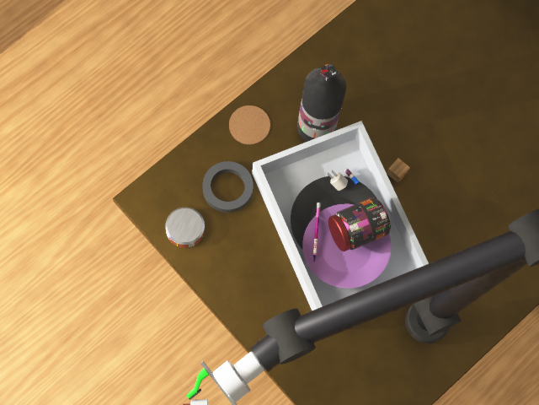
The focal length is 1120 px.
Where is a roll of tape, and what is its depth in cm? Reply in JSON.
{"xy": [233, 170], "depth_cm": 249.4}
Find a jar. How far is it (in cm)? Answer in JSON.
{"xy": [360, 224], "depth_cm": 235.6}
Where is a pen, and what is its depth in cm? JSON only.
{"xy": [316, 230], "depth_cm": 243.9}
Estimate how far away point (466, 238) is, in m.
2.493
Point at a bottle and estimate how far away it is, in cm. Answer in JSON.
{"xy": [321, 102], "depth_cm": 231.7}
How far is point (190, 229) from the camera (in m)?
2.439
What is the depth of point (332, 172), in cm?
246.4
